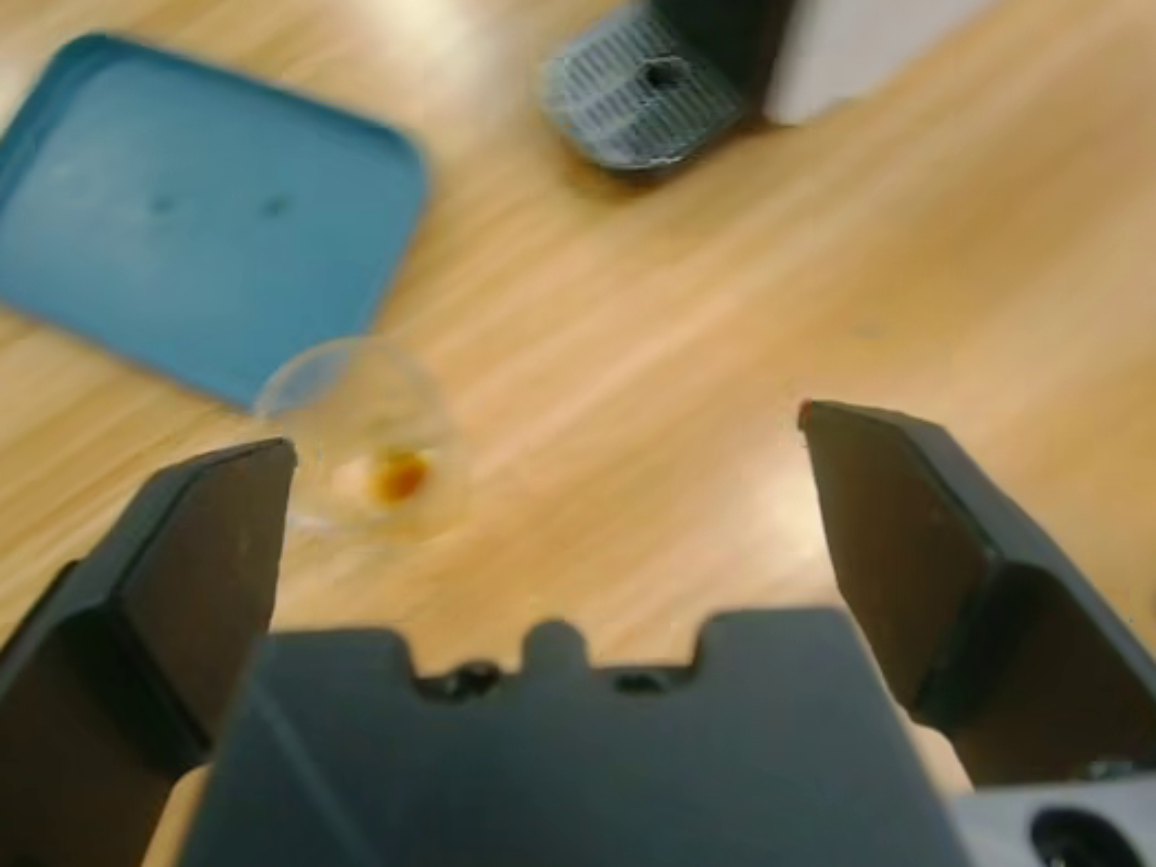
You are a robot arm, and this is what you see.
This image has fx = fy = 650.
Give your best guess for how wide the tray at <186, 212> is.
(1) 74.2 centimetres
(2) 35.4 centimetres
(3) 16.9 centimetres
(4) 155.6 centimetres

(3) 16.9 centimetres

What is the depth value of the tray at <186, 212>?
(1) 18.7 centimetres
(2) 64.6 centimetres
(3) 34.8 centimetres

(3) 34.8 centimetres

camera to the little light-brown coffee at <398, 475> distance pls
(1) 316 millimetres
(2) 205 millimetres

(1) 316 millimetres

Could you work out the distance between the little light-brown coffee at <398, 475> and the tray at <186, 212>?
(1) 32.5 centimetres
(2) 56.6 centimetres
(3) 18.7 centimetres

(3) 18.7 centimetres

